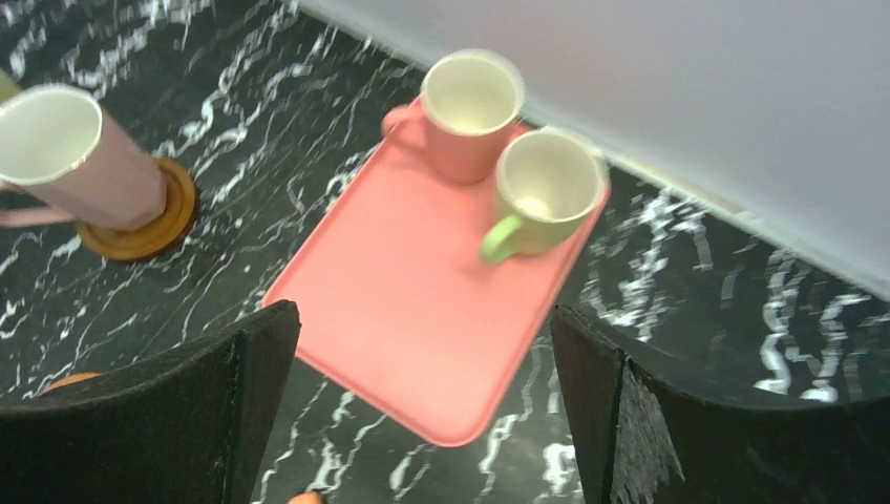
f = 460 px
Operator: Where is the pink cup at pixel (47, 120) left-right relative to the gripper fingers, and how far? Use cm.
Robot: 28.9cm to the left.
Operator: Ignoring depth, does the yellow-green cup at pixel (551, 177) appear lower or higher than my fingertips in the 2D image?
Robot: Higher.
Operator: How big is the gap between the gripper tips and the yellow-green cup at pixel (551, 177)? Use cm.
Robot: 27.4cm.
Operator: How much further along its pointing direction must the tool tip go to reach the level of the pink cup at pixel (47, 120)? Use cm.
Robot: 21.8cm.
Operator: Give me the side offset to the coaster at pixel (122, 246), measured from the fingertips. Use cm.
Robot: 28.8cm to the left.
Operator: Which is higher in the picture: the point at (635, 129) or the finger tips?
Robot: The point at (635, 129).
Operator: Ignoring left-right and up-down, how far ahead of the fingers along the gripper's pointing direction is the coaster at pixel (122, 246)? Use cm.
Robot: 19.6cm.
